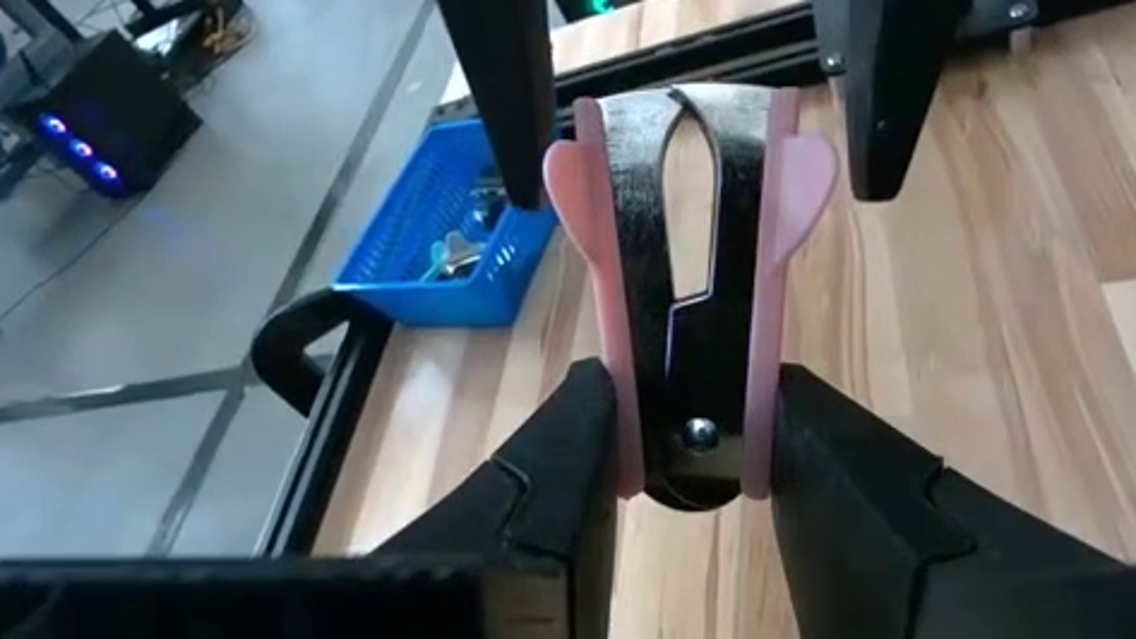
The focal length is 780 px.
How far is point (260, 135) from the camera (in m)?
3.108
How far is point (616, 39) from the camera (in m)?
0.662
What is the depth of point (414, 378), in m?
0.485
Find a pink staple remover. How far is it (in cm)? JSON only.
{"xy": [690, 344], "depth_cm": 9.9}
